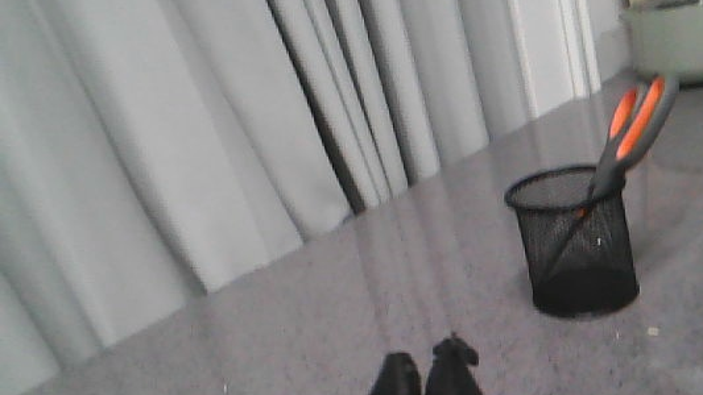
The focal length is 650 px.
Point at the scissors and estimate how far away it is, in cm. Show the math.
Location: (640, 115)
Opposite edges: (599, 195), (660, 75)
Size in the image = √((660 - 599)² + (195 - 75)²) = 135 px
Actual size ≈ 9.9 cm
Depth = focal length × actual size / size in the image = 650 × 9.9 / 135 = 47.7 cm
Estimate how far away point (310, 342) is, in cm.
55.1
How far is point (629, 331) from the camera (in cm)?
45.6
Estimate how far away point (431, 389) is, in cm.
9.9
